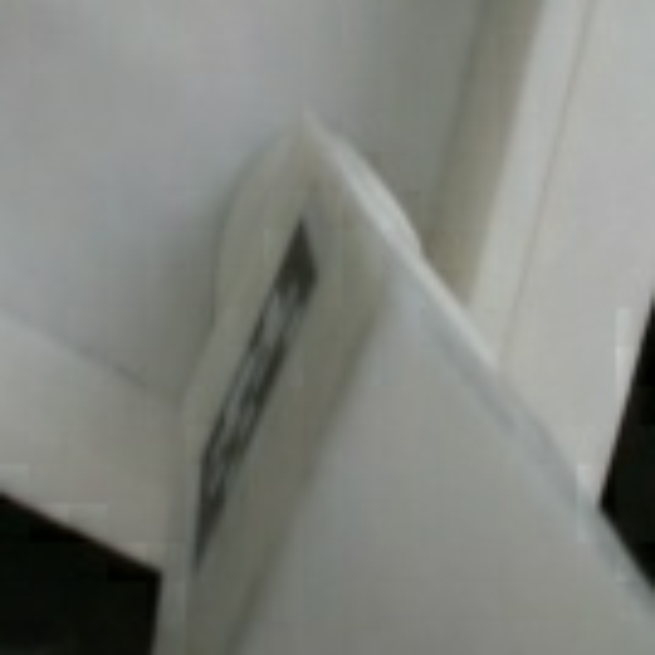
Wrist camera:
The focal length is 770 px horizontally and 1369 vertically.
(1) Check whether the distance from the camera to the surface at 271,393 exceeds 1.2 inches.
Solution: Yes
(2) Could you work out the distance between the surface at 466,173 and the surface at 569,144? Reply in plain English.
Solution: Just about 0.7 inches.
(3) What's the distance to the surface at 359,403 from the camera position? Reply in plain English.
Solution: About 2.0 inches.
